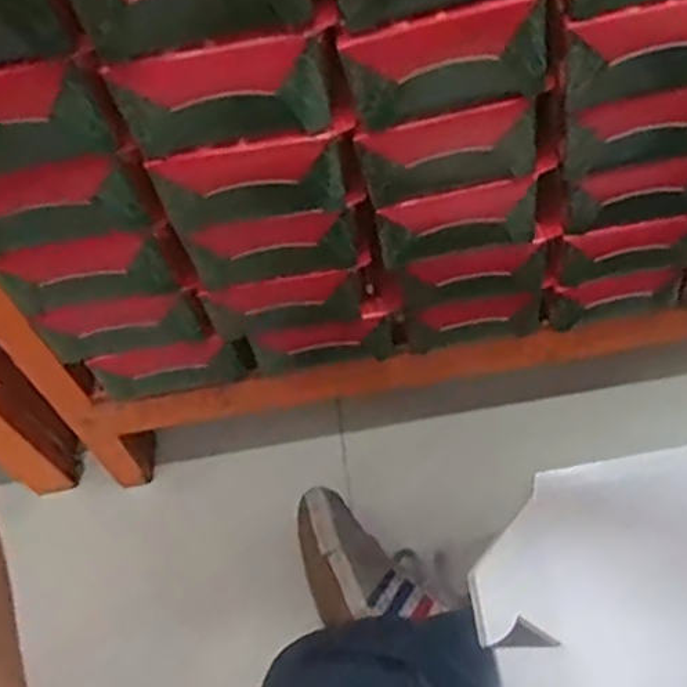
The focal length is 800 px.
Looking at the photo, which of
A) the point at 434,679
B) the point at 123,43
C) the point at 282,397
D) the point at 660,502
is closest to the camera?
the point at 123,43

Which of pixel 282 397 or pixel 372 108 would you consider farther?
pixel 282 397

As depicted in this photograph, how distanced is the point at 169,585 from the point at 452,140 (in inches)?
18.65

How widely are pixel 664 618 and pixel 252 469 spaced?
1.339 feet

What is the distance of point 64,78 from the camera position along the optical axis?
17.17 inches

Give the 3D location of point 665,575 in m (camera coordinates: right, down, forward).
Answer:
(0.240, 0.171, 0.567)

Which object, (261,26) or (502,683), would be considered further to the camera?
(502,683)

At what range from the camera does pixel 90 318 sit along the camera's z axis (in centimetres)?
60.1

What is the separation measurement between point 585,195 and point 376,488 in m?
0.380

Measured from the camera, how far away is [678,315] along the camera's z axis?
68.8 cm

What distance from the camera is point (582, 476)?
1.965ft

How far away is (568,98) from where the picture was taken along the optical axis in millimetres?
469

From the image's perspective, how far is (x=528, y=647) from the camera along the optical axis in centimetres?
54.3

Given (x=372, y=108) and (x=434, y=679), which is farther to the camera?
(x=434, y=679)

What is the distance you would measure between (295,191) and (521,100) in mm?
147

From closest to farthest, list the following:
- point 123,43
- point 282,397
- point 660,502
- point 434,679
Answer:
point 123,43
point 434,679
point 660,502
point 282,397

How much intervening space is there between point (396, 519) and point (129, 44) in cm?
52.6

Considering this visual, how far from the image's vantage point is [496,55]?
0.431 metres

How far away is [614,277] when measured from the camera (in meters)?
0.618

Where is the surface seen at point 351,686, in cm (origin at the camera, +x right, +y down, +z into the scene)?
(0.8, 21.1, 50.1)

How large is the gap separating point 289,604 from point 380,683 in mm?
260

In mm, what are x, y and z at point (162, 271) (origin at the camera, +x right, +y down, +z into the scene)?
(-117, -49, 563)

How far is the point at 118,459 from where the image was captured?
0.768m
